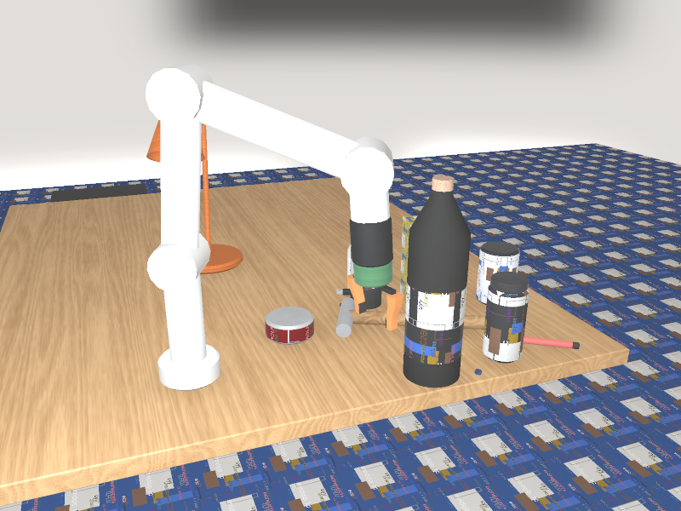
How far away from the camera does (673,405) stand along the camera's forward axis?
2255 mm

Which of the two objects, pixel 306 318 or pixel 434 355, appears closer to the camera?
pixel 434 355

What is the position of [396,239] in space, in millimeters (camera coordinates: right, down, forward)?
(138, -39, 1589)

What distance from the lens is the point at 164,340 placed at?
1.097 meters

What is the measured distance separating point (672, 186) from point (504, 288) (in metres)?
4.814

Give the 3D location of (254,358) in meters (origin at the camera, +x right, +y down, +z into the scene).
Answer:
(-0.139, 0.168, 1.039)

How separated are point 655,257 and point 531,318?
2.833 m

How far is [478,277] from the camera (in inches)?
48.62

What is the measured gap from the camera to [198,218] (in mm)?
896

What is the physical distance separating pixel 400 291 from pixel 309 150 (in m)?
0.515

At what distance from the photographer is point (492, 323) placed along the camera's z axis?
1.012 metres

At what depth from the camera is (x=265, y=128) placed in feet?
2.697

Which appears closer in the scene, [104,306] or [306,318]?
[306,318]

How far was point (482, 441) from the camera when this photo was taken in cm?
206.2

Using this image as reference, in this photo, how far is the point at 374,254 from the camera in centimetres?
87.1

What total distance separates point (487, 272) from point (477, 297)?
0.064 metres

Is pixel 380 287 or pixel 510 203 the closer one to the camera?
pixel 380 287
